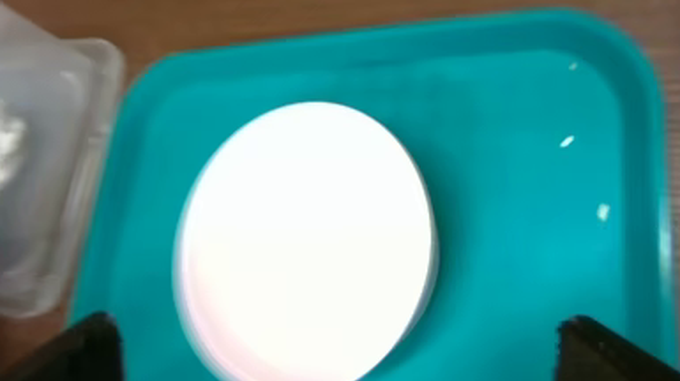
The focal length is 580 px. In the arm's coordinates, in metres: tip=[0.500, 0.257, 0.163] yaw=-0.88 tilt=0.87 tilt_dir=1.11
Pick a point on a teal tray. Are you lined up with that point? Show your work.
Teal tray: at (513, 94)
Spot straight below the gripper: (513, 343)
Error right in the picture ≈ 0.010 m
Error up in the picture ≈ 0.109 m
Picture right, in the arm's axes = (cos(yaw), sin(yaw)) = (cos(-0.88), sin(-0.88)) = (0.637, -0.771)
Picture up, in the arm's axes = (-sin(yaw), cos(yaw)) = (0.771, 0.637)
Move = error right * picture right + error up * picture up = 0.010 * (0.637, -0.771) + 0.109 * (0.771, 0.637) = (0.090, 0.062) m
Target = tip + move = (0.500, 0.257) + (0.090, 0.062) = (0.590, 0.319) m
Length of the move = sqrt(0.090^2 + 0.062^2) = 0.109 m
Lined up (within 0.02 m)? 0.109 >= 0.02, so no
